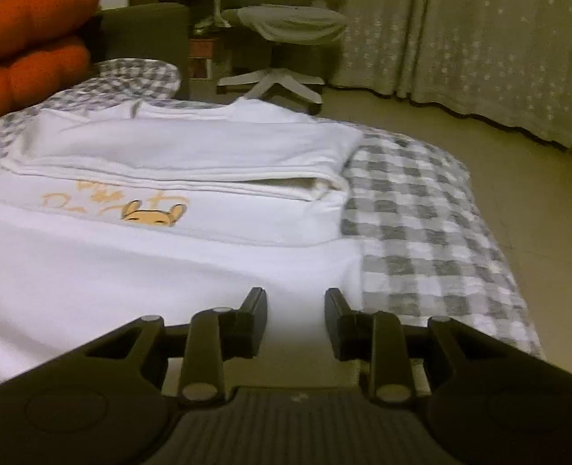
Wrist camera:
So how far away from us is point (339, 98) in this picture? 1563 millimeters
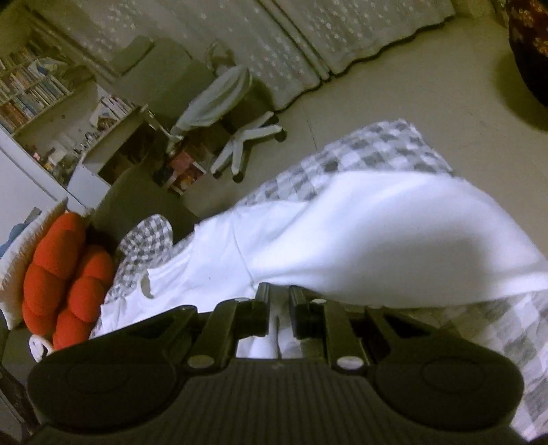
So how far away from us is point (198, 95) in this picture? 1331 millimeters
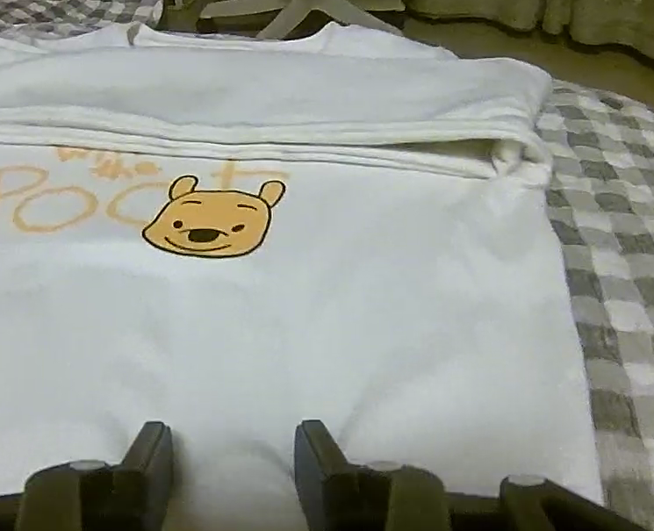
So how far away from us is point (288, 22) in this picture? 1430 millimeters
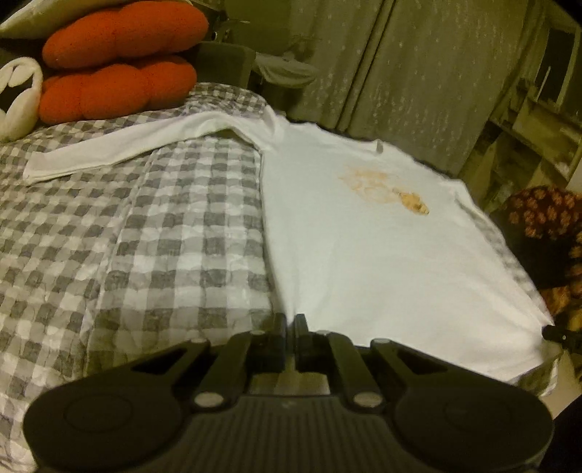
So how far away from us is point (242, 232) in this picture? 217 millimeters
